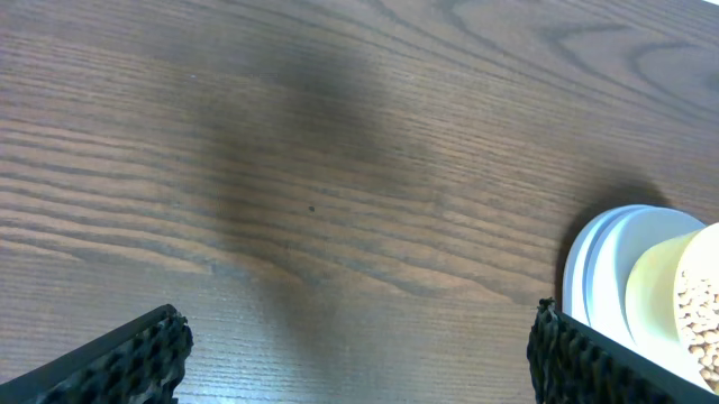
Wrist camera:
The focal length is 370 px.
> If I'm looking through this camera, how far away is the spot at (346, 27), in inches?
11.7
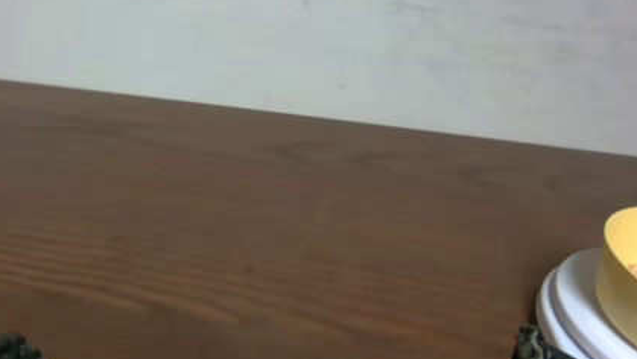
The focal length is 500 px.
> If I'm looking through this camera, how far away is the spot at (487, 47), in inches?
22.9
